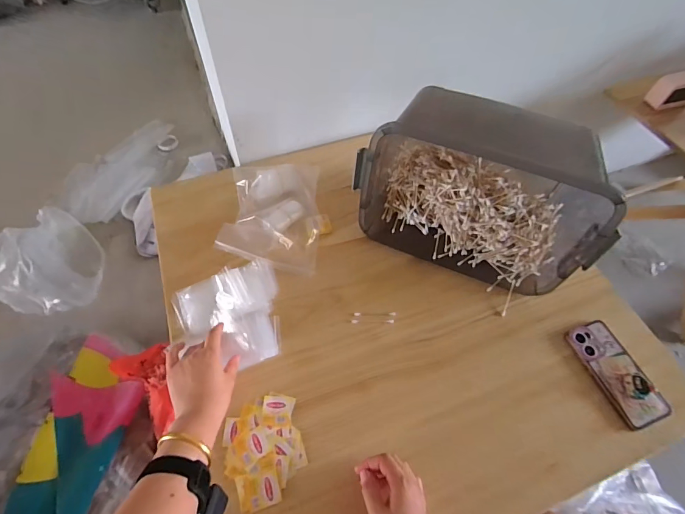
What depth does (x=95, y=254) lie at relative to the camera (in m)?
1.23

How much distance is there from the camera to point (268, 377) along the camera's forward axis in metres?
0.58

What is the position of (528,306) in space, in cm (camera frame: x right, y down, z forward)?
(33.8, 9.0, 66.1)

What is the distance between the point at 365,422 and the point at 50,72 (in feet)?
8.29

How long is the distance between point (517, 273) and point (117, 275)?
4.087ft

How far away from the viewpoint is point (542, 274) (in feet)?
2.16

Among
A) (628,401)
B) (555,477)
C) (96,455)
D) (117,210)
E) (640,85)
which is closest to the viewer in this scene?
(555,477)

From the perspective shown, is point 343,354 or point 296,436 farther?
point 343,354

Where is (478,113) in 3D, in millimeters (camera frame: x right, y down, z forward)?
(218, -230, 584)

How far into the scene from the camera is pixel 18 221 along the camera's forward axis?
5.747 ft

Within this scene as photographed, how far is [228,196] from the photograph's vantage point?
0.75 m

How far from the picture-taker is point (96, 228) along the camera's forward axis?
1.32m

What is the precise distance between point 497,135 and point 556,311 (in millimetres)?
345

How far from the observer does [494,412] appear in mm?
558

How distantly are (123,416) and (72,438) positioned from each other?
0.366ft

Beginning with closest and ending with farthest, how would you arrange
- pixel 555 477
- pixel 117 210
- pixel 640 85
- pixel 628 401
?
pixel 555 477
pixel 628 401
pixel 640 85
pixel 117 210

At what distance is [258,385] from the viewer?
573 millimetres

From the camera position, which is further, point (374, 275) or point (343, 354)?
point (374, 275)

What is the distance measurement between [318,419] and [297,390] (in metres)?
0.05

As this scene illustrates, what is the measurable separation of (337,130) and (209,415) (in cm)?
61.6

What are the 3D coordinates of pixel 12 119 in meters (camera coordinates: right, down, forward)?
(-1.637, -0.685, 1.808)

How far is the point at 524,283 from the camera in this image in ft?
2.20

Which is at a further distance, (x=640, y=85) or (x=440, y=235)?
(x=640, y=85)
